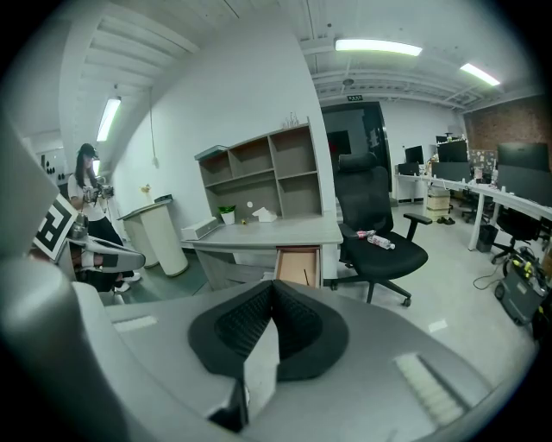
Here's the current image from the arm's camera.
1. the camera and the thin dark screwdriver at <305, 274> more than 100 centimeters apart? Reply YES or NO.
NO.
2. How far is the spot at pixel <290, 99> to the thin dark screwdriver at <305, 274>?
111.8 centimeters.
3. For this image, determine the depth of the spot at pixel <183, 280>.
106.6 centimeters.
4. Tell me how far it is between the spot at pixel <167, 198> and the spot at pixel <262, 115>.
142.3 centimeters.
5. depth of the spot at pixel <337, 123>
317.9 centimeters.
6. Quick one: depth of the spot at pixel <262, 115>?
82.4 centimeters.
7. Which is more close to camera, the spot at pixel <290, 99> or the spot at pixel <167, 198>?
The spot at pixel <290, 99>.
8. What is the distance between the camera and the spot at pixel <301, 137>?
82.1 centimeters.
